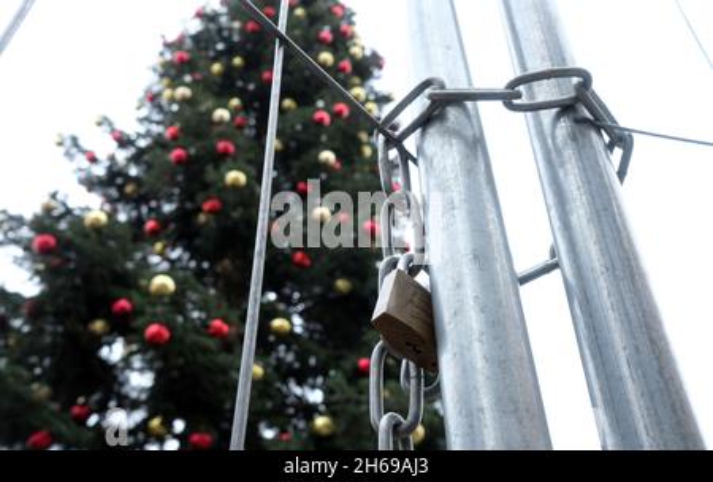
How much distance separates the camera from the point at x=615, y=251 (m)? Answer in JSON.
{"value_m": 0.557}
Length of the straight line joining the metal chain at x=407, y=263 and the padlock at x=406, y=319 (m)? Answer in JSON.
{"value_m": 0.052}
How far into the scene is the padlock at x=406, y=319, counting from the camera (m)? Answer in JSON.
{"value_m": 0.552}
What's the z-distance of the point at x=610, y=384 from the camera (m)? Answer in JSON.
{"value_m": 0.525}
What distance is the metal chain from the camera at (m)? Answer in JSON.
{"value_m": 0.594}
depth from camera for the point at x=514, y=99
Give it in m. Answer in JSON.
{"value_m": 0.610}
